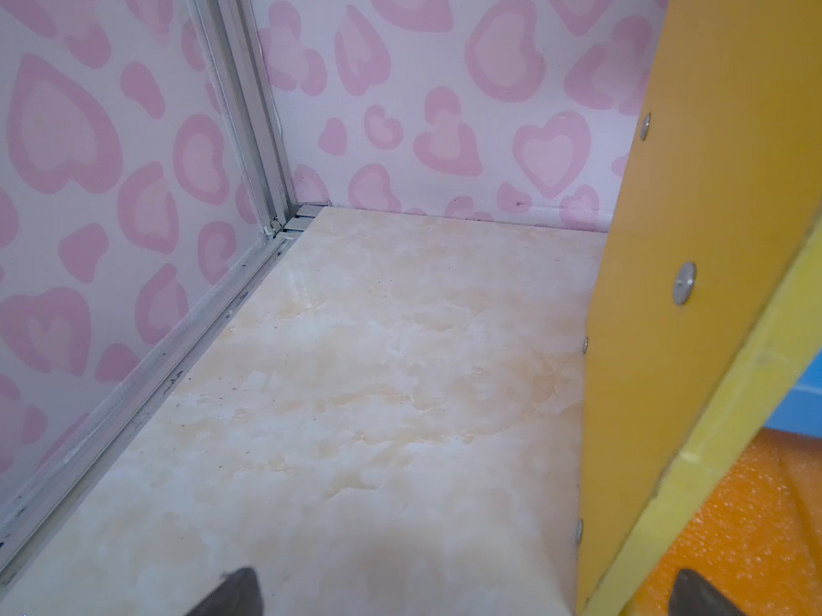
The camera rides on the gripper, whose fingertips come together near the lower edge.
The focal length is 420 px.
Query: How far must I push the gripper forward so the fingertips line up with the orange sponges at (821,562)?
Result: 2.0 inches ahead.
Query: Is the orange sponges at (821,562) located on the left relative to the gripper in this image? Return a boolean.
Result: False
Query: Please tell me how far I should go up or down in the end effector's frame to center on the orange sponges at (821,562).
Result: It's 2.3 inches down.
